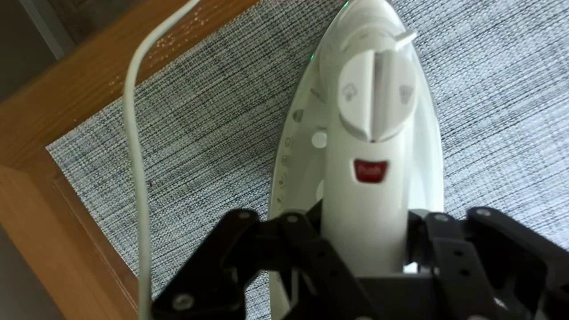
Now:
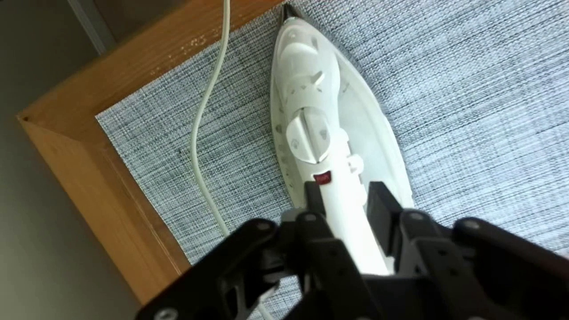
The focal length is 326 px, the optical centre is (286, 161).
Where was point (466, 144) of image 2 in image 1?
[505, 153]
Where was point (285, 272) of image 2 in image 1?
on the gripper
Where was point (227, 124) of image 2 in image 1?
[208, 147]
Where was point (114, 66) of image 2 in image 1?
[67, 84]
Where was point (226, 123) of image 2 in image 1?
[206, 146]
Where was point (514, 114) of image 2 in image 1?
[561, 112]
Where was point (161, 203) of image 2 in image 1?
[129, 250]
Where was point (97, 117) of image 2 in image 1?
[48, 148]
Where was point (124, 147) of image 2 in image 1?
[82, 183]
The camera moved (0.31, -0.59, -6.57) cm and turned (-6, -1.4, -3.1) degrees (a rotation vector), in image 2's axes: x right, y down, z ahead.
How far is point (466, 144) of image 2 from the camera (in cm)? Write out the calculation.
Same point in image 1: (505, 153)
Lens distortion: small
Without the rotation = (505, 153) rotated by (6, 1.4, 3.1) degrees = (519, 131)
Parallax in x = 519 − 466 = 53 px
Pixels from centre = 519 − 286 = 233 px
Depth = (focal length × move right − pixels from centre × move ahead) ÷ parallax = (326 × 0.31 − 233 × (-6.57)) ÷ 53 = (101.06 − (-1530.81)) ÷ 53 = 1631.87 ÷ 53 = 30.8 cm
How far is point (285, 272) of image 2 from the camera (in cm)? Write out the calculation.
Same point in image 1: it moves with the camera, so can't triangulate
Depth ≈ 12.2 cm
